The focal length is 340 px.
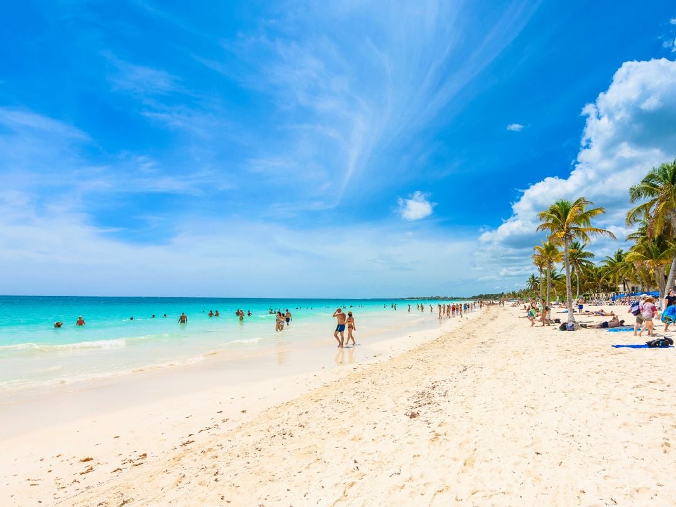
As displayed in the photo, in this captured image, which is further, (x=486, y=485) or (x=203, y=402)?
(x=203, y=402)

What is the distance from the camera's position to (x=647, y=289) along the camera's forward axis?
5300 cm

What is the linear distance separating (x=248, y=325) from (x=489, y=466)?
31.1m

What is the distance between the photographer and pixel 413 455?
4469mm

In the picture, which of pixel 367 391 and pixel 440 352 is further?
pixel 440 352

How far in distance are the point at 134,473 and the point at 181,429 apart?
1680 mm

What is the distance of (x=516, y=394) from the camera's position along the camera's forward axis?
6.54 meters

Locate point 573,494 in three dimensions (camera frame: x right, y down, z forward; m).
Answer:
(2.37, 2.43, 3.30)

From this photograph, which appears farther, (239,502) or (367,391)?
(367,391)

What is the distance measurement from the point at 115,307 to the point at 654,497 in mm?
94671

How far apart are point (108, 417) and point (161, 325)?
29.3 m

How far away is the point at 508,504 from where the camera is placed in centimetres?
330

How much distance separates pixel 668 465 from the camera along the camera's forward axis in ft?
11.8

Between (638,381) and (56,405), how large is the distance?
509 inches

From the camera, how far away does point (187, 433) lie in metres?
6.30

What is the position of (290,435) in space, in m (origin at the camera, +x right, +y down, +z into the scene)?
(-0.79, 3.06, 5.63)

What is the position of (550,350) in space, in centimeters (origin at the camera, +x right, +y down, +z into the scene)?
(723, 333, 1119)

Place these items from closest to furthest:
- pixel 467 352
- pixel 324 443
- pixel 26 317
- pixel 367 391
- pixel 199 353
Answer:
1. pixel 324 443
2. pixel 367 391
3. pixel 467 352
4. pixel 199 353
5. pixel 26 317

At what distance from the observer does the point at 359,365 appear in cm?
1188

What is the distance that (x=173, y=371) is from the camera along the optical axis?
12.0 metres

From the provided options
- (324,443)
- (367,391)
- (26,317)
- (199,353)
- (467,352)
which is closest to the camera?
(324,443)

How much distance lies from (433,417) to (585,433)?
2185 millimetres

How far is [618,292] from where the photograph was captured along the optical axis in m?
68.1
